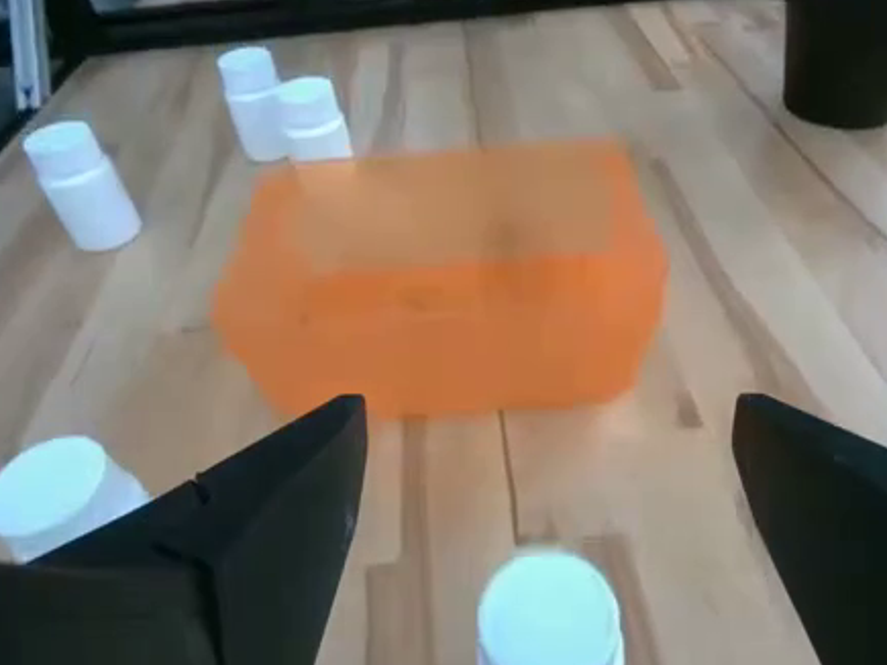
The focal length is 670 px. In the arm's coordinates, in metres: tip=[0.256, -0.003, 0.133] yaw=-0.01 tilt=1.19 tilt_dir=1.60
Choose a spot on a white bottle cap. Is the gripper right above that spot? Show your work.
White bottle cap: at (551, 612)
Spot straight below the gripper: (580, 631)
Offset right in the image ≈ -0.007 m
Offset up in the image ≈ 0.004 m
Image right, in the arm's axes = (cos(yaw), sin(yaw)) = (cos(-0.01), sin(-0.01)) = (1.000, -0.010)
Image up, in the arm's axes = (-sin(yaw), cos(yaw)) = (0.010, 1.000)
Move = offset right × image right + offset up × image up = -0.007 × (1.000, -0.010) + 0.004 × (0.010, 1.000) = (-0.007, 0.004) m
Goal = tip + move = (0.256, -0.003) + (-0.007, 0.004) = (0.249, 0.001) m
Distance to move = √((-0.007)² + 0.004²) = 0.008 m
Lined up (within 0.02 m)? 0.008 < 0.02, so yes
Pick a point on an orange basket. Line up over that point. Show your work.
Orange basket: at (447, 276)
Spot straight below the gripper: (580, 631)
Offset right in the image ≈ -0.057 m
Offset up in the image ≈ 0.224 m
Image right, in the arm's axes = (cos(yaw), sin(yaw)) = (cos(-0.01), sin(-0.01)) = (1.000, -0.010)
Image up, in the arm's axes = (-sin(yaw), cos(yaw)) = (0.010, 1.000)
Move = offset right × image right + offset up × image up = -0.057 × (1.000, -0.010) + 0.224 × (0.010, 1.000) = (-0.055, 0.225) m
Goal = tip + move = (0.256, -0.003) + (-0.055, 0.225) = (0.201, 0.222) m
Distance to move = √((-0.055)² + 0.225²) = 0.232 m
Already lined up (within 0.02 m)? 0.232 ≥ 0.02, so no
